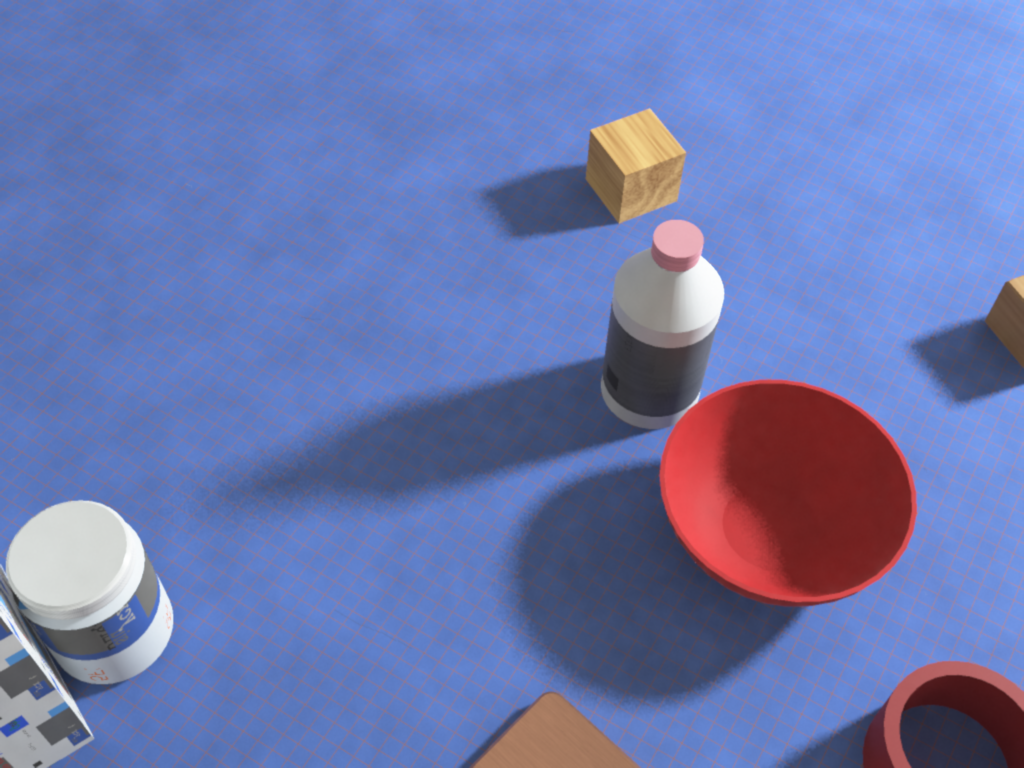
which one is more distant the jar or the bowl -> the bowl
How wide must the gripper open to fit around the block at 634,165 in m? No need to be exact. -> about 0.08 meters
Looking at the picture, what's the actual width of the bottle in m? No need to be exact. -> about 0.07 meters
